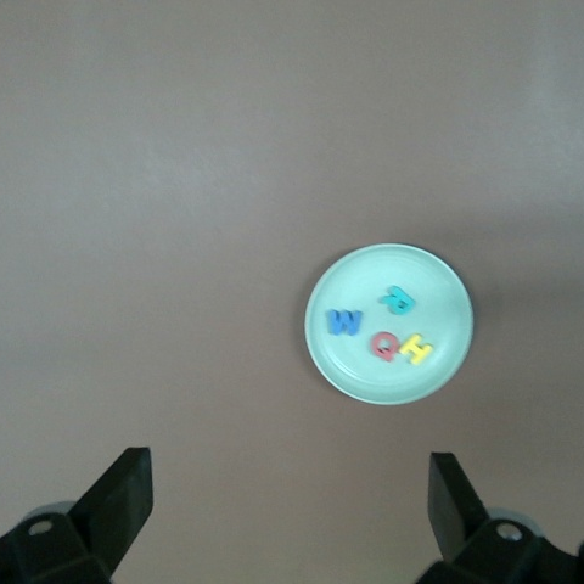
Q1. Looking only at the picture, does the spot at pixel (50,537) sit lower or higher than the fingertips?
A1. In the picture, the spot at pixel (50,537) appears lower than the fingertips.

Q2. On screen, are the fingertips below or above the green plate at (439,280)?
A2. In the shot, the fingertips are below the green plate at (439,280).

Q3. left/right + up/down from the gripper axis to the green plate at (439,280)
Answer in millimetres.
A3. The gripper should go 153 mm right and 47 mm up.

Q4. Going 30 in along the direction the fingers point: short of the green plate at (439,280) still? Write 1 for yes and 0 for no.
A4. 0

